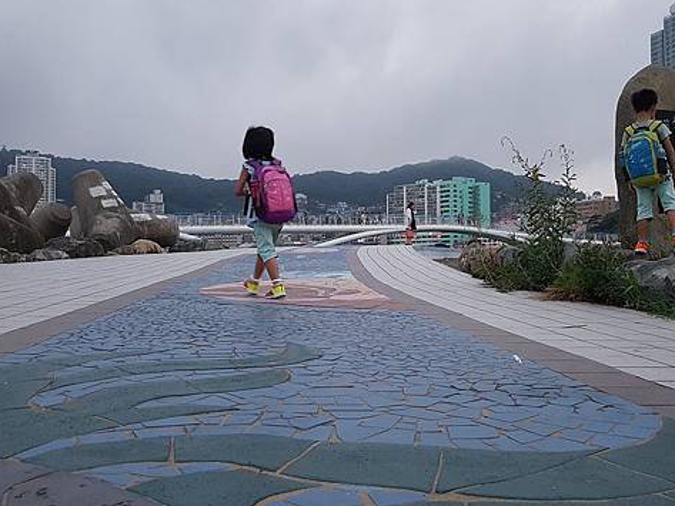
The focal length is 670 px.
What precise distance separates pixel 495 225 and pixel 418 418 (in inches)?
522

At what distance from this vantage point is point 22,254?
54.6 ft

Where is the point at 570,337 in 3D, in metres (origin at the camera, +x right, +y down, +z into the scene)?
(1.76, 0.64, 5.05)

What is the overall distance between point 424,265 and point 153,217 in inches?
600

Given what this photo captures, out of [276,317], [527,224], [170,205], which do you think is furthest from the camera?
[170,205]

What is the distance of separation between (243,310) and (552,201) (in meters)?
4.65

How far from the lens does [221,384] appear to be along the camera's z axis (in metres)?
3.42

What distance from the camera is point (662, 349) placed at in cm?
448

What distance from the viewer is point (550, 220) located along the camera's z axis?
8.90 m

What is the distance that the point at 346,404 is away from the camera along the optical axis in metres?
3.04

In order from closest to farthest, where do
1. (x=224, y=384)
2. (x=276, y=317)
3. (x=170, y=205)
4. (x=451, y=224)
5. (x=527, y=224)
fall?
(x=224, y=384), (x=276, y=317), (x=527, y=224), (x=451, y=224), (x=170, y=205)

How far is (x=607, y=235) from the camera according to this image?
348 inches

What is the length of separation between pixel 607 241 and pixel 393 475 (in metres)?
6.71

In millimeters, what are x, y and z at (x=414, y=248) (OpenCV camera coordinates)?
(2641, -147, 22996)

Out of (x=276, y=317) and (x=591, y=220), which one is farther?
(x=591, y=220)

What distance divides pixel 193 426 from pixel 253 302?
14.7 ft

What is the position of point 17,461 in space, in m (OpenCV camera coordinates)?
(-1.08, 0.70, 2.32)

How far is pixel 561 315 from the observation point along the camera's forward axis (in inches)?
249

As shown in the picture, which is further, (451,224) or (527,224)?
(451,224)

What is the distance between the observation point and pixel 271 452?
239cm

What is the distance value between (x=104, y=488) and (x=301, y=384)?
4.74 feet

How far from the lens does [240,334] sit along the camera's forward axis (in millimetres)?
5007

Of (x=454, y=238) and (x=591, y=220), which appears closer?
(x=591, y=220)
